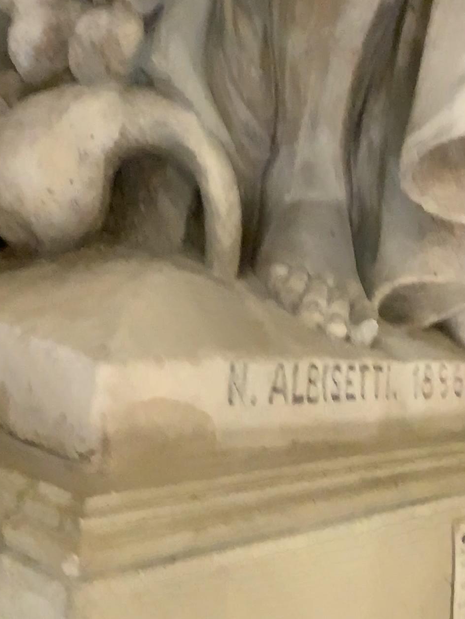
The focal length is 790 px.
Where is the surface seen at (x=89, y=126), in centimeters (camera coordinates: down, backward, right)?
(-31, -131, -24)

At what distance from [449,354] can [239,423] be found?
0.59 metres

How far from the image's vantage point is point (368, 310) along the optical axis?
136 centimetres

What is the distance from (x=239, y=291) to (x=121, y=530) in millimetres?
572

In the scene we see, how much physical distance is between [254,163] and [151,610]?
3.10 feet

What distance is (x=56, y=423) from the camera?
96 cm

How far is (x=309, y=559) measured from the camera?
1053 mm

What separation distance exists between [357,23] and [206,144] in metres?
0.32

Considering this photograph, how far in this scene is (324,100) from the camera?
1.38 metres

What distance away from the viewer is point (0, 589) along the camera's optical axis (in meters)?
0.85

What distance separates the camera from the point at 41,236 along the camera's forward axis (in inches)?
52.9

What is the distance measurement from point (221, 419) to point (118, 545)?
0.88 ft

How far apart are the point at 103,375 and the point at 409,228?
680mm

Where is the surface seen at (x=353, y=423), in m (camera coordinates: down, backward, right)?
(0.18, -1.27, 0.19)

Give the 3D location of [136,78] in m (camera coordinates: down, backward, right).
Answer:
(-0.41, -1.36, -0.17)

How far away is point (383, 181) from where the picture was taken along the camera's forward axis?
4.61 ft

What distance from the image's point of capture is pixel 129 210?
4.84ft

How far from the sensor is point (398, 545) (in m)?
1.21
